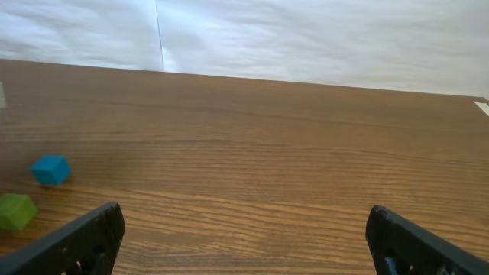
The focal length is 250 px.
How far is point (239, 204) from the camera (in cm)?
30.5
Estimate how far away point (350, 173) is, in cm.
36.1
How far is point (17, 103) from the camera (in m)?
0.47
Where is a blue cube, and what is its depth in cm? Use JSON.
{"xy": [50, 169], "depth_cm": 30.5}
